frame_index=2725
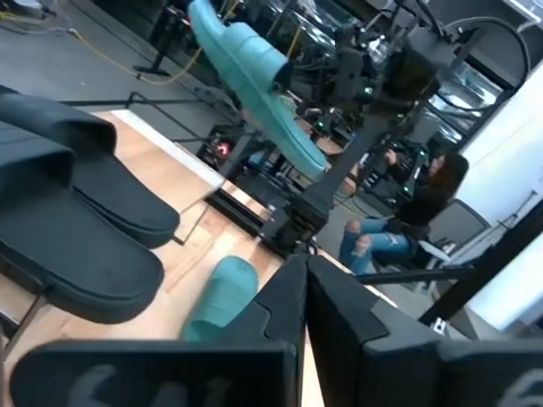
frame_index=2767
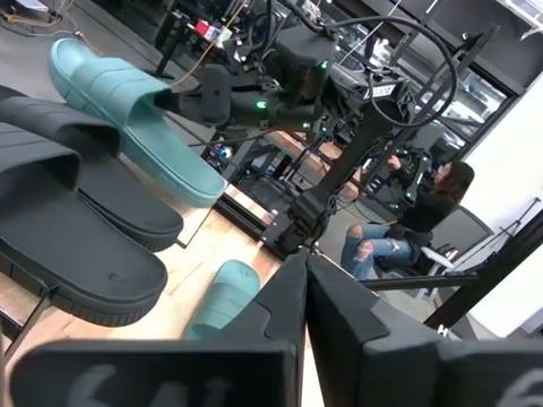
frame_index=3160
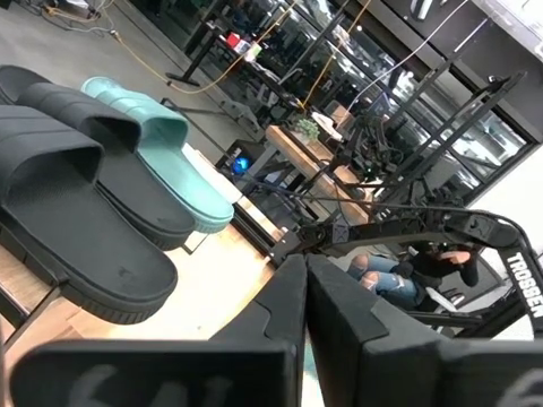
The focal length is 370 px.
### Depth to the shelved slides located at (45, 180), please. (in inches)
about 11 inches

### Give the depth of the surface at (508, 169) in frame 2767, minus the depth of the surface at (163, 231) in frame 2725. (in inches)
154 inches

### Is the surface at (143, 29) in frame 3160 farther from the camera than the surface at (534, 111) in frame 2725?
yes

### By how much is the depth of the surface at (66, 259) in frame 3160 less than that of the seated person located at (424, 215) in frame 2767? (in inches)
85 inches

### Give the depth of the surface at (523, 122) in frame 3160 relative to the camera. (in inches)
about 168 inches

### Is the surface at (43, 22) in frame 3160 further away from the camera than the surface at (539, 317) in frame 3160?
yes

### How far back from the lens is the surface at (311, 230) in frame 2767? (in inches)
about 31 inches

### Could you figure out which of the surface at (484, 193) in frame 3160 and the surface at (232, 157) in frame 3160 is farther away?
the surface at (484, 193) in frame 3160

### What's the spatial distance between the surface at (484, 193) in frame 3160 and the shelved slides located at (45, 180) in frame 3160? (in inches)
about 194 inches

